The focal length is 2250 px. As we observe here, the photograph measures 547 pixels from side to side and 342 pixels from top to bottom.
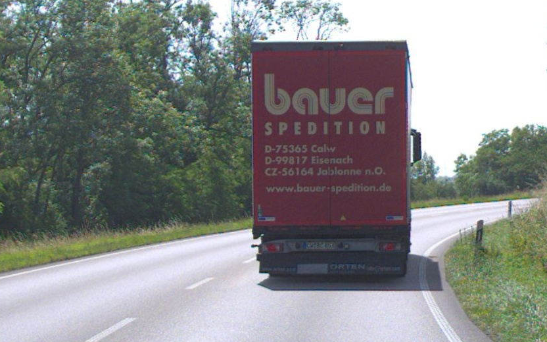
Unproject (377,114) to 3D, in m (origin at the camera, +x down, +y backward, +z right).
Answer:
(-0.89, -35.85, 1.66)

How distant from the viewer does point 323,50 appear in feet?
118

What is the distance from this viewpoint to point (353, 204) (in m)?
35.9

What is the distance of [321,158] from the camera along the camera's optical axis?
3594cm

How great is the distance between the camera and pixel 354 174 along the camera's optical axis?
118 feet

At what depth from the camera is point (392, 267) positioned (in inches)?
1415

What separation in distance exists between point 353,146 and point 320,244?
165cm

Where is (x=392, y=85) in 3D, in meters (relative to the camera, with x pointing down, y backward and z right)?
(-1.35, -35.86, 1.89)

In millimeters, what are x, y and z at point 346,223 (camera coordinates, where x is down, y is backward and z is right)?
(828, -36008, 1178)

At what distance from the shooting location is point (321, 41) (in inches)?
1416

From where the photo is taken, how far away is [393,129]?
35758 mm

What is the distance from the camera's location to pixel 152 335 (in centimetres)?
2355

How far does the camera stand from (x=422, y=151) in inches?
1415
